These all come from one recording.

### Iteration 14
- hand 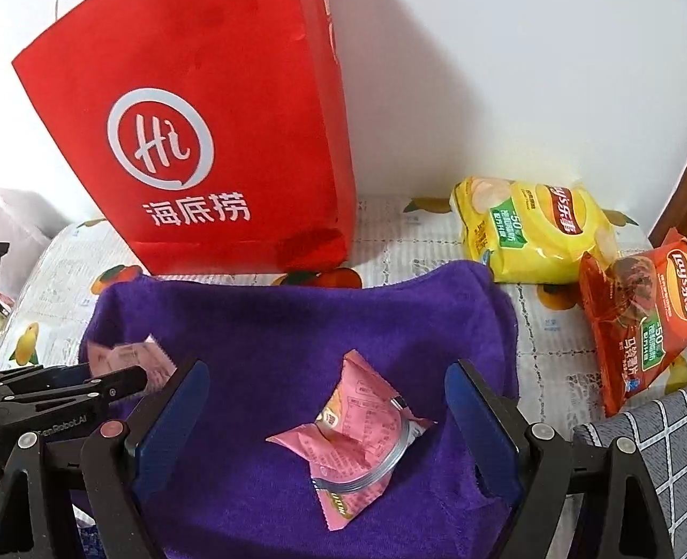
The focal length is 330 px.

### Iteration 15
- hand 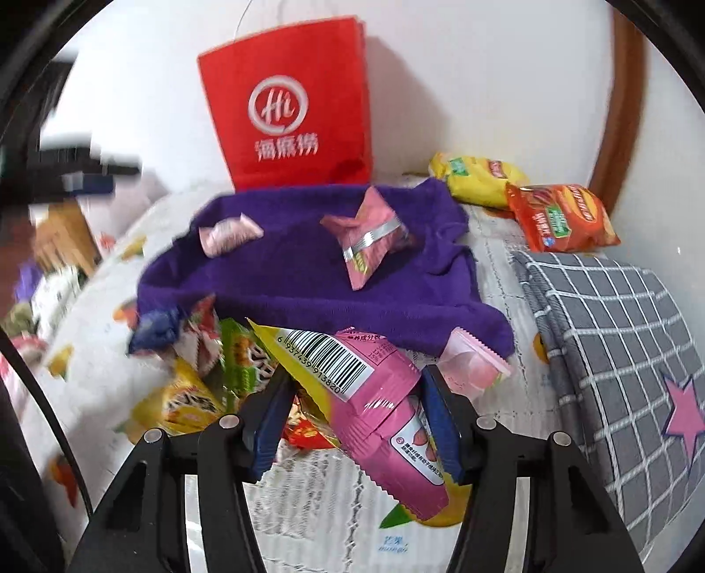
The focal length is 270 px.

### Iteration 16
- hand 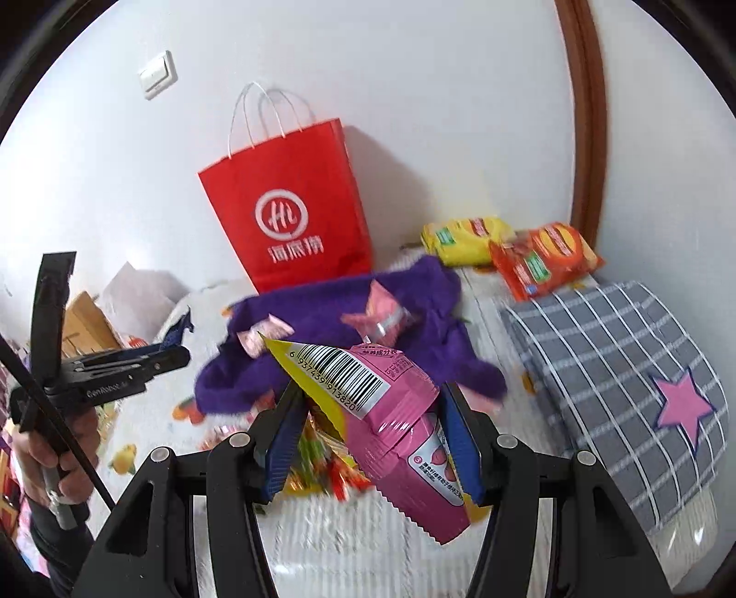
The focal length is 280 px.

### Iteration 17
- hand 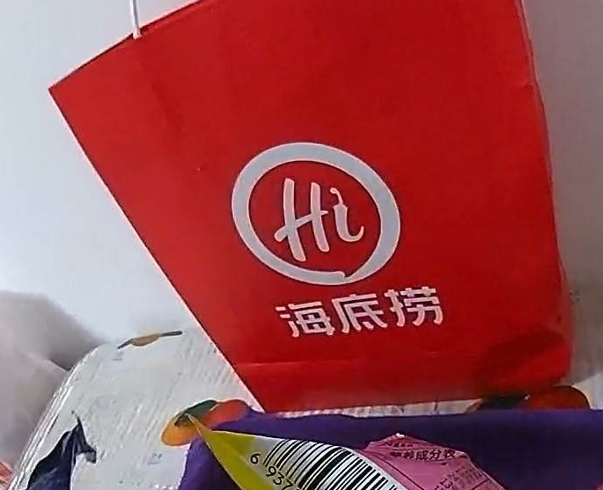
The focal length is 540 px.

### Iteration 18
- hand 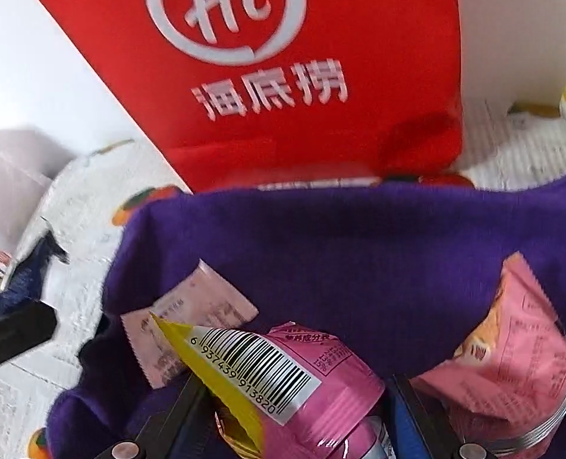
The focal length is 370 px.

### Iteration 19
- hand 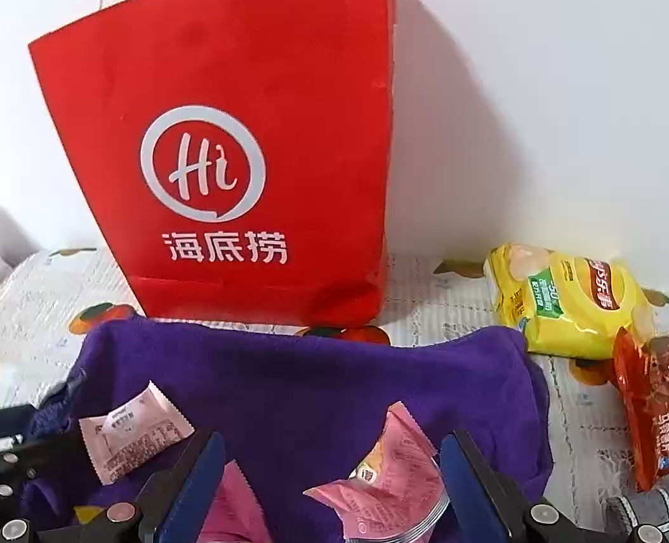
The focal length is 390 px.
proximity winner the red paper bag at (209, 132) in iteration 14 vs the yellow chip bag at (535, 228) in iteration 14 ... the red paper bag
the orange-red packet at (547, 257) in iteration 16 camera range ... 14.4 in
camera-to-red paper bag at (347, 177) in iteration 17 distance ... 9.8 in
